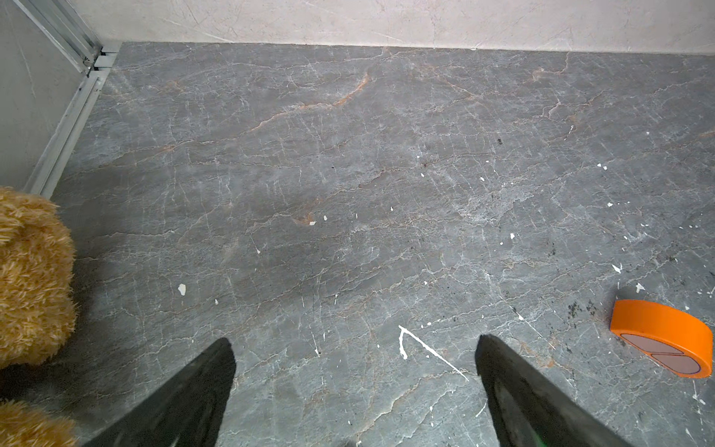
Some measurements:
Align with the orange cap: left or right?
right
